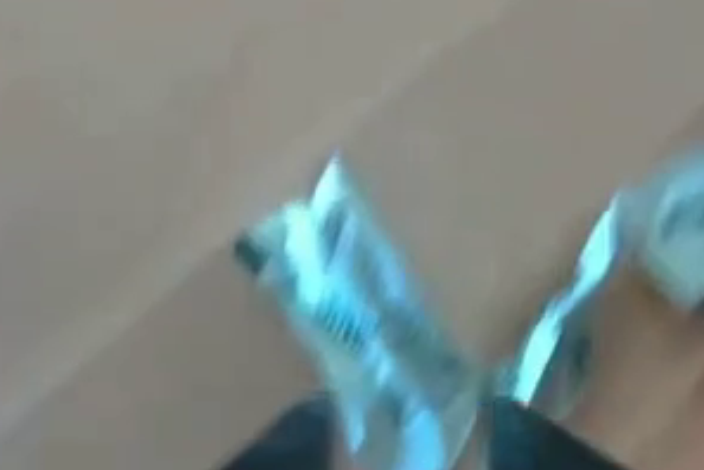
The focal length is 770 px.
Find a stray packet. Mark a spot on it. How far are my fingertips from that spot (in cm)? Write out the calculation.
Where the fingertips would meet: pixel (420, 438), depth ≈ 11.0 cm
Stray packet: pixel (321, 257), depth ≈ 14.5 cm
Forward = object depth - fingertip depth = 14.5 - 11.0 = 3.5 cm
Right of the fingertips ≈ -1.5 cm
Down from the fingertips ≈ -2.8 cm
Distance = sqrt(forward^2 + right^2 + down^2) = sqrt(3.5^2 + (-1.5)^2 + (-2.8)^2) = 4.7 cm
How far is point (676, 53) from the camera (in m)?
0.169
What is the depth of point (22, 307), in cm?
13.3
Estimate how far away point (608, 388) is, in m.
0.164
